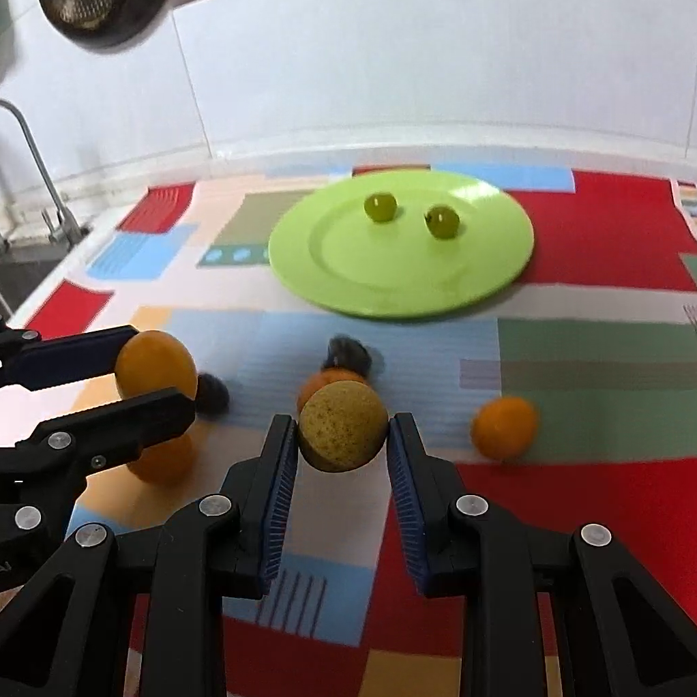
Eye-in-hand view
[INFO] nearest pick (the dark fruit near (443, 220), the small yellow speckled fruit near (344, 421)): The small yellow speckled fruit
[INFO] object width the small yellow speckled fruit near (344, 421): 2.4 cm
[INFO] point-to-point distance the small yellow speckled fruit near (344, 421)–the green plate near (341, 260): 23.6 cm
